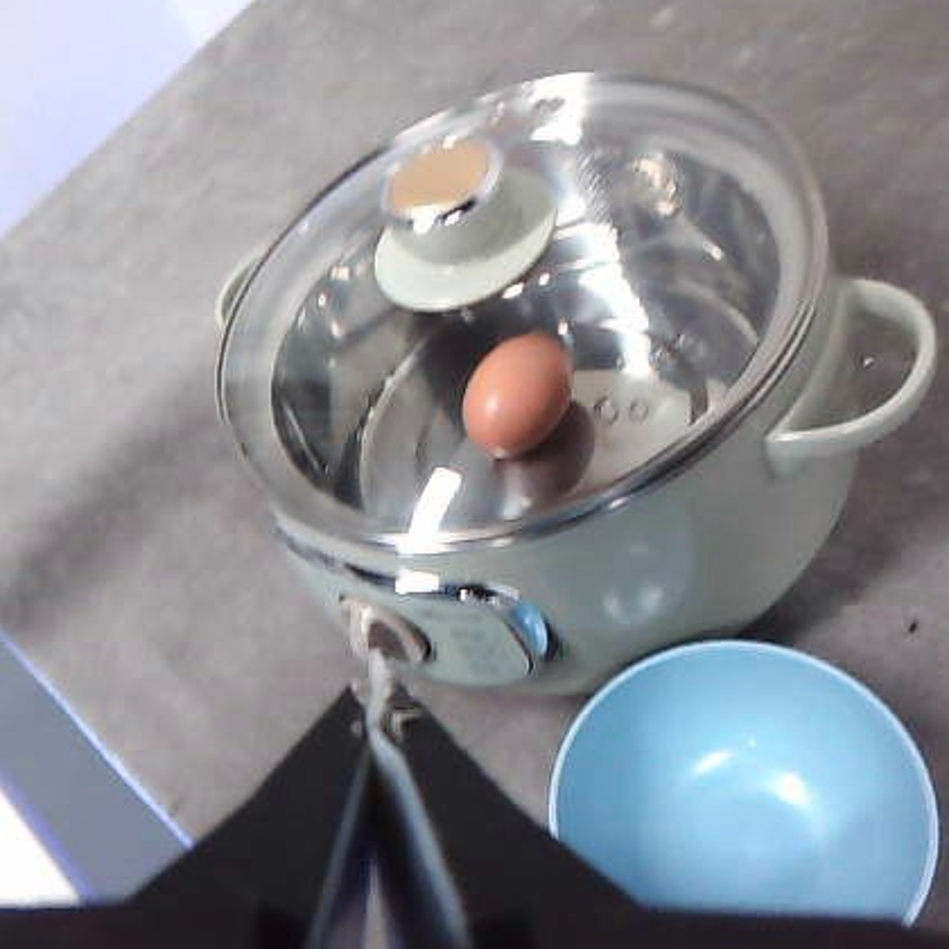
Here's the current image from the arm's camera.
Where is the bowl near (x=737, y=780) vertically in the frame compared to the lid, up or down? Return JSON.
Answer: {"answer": "down"}
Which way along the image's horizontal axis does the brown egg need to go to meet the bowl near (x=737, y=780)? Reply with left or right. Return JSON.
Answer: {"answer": "right"}
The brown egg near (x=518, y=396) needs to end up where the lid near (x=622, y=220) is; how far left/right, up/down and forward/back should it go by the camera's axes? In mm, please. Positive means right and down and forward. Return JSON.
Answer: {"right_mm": 49, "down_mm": -81, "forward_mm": 24}
